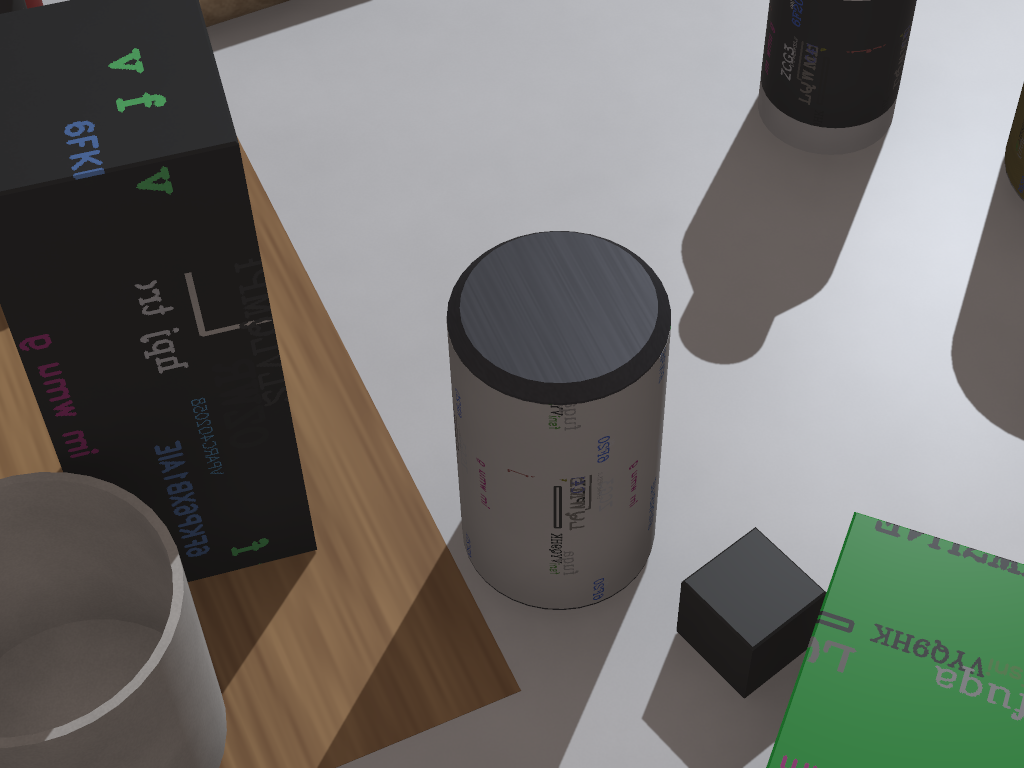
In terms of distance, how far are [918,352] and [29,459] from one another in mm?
327

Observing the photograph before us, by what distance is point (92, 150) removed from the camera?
46.8cm

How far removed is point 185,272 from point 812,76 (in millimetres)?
305

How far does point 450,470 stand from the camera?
0.64m

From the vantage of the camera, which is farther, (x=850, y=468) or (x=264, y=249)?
(x=264, y=249)

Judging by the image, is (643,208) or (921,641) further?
(643,208)

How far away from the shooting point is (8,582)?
1.882ft

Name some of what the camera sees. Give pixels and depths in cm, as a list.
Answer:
- can (558, 415): 51.8 cm

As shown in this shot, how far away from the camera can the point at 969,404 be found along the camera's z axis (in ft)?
2.15

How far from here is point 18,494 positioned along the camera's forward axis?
544mm

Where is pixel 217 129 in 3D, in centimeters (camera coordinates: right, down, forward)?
(-7.7, -6.6, 47.2)

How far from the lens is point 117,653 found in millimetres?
596

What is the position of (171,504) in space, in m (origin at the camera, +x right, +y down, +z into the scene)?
(-0.109, 0.039, 0.580)

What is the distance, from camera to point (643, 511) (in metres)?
0.58

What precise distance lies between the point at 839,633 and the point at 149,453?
21.5 cm

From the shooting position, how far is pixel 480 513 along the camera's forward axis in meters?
0.58

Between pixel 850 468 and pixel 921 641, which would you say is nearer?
pixel 921 641

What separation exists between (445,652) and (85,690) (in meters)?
0.12
